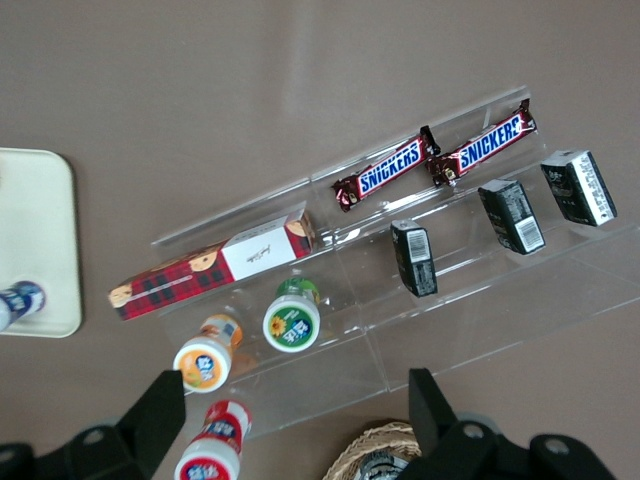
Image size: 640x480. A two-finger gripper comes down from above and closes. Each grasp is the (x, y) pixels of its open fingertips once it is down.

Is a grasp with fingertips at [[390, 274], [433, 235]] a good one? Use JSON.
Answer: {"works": true}

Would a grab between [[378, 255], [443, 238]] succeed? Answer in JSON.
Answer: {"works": true}

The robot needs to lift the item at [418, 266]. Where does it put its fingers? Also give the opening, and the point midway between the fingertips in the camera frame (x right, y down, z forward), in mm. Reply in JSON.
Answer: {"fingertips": [[388, 261], [436, 250]], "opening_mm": 53, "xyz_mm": [95, 16, 418]}

